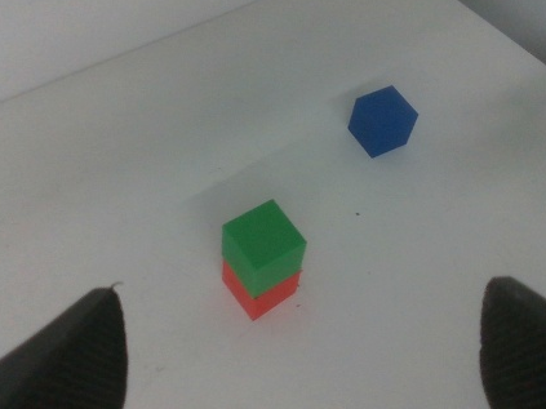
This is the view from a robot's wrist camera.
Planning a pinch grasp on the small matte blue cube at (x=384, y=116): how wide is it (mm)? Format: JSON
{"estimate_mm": 68}
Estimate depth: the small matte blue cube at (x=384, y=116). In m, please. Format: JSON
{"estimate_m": 0.621}
